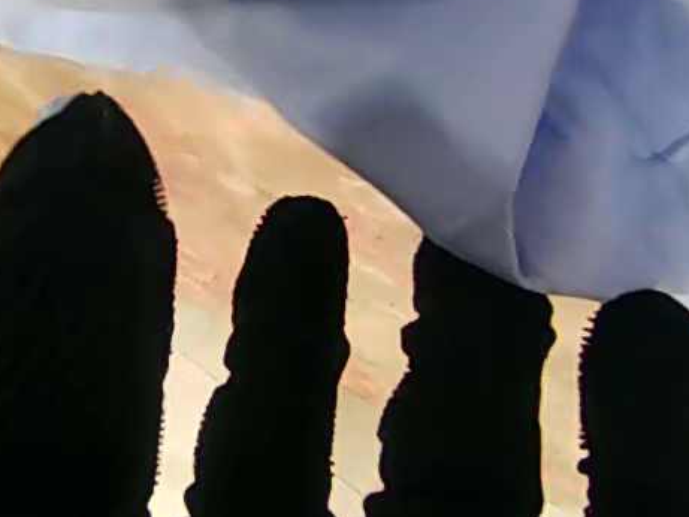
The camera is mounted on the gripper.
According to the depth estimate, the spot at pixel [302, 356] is 13.0 centimeters from the camera.
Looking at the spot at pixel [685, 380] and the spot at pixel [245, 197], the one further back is the spot at pixel [245, 197].
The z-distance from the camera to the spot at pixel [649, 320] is 12.5 centimeters.
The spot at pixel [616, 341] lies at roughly 12.6 centimeters from the camera.
